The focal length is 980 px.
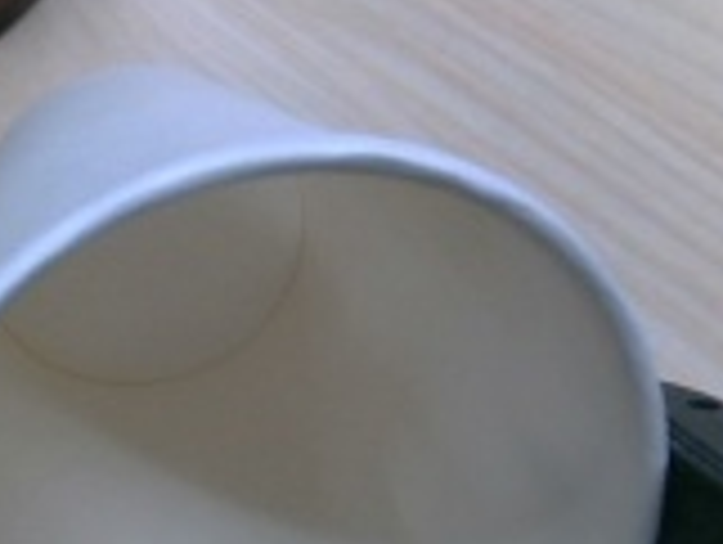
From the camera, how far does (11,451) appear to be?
0.397ft

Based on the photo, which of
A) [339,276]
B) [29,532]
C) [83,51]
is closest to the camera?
[29,532]

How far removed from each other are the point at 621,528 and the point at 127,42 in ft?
0.525

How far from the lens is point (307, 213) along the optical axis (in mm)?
154

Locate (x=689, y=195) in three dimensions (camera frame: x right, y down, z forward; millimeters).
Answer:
(68, -15, 228)

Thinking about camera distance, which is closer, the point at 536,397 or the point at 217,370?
the point at 536,397

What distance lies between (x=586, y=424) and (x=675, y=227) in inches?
5.73

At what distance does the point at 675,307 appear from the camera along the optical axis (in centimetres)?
22.0

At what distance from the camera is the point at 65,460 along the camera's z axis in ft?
0.425

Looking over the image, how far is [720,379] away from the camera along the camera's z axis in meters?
0.218

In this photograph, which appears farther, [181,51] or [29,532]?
[181,51]

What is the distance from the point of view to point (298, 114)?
8.46 inches

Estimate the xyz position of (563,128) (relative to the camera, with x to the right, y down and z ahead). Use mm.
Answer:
(42, -30, 226)

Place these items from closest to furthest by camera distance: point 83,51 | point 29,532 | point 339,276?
1. point 29,532
2. point 339,276
3. point 83,51

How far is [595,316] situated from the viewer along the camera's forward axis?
82 millimetres

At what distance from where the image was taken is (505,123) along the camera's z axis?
0.733ft

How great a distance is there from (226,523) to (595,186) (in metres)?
0.130

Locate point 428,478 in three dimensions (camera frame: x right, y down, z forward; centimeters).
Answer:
(0.7, 2.2, 10.8)

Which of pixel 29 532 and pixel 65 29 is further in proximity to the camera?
pixel 65 29

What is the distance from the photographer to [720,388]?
21.7 centimetres

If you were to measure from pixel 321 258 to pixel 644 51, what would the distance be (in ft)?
0.380

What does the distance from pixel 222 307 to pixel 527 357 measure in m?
0.077

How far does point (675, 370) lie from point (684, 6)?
8.2 cm
